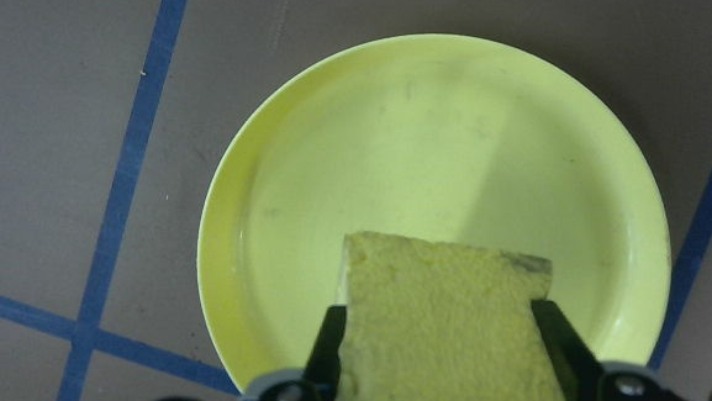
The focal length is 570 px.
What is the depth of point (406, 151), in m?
0.233
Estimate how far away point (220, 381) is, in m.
0.251
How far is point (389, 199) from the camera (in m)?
0.236
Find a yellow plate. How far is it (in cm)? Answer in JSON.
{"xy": [442, 137], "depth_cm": 23.2}
